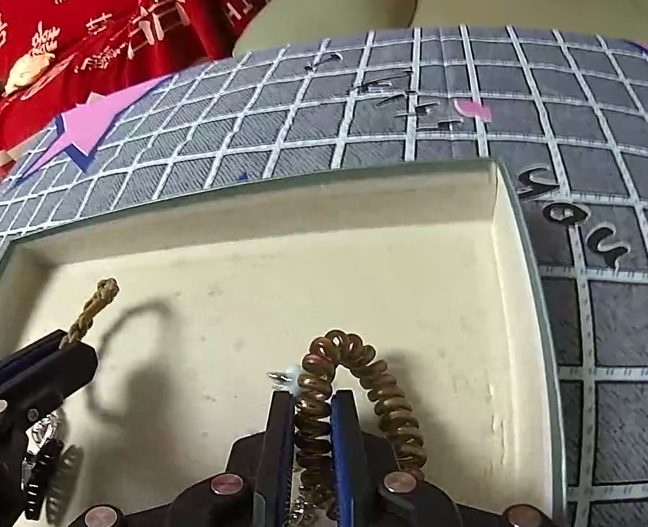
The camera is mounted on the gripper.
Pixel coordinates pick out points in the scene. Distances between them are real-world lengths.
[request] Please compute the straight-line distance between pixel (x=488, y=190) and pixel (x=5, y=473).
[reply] About 19.2 cm
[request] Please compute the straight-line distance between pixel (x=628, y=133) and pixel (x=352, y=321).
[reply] About 19.6 cm
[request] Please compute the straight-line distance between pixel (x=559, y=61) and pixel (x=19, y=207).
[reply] About 48.1 cm
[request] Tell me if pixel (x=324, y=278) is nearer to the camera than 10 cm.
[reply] Nope
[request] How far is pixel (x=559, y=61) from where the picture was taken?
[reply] About 23.4 cm
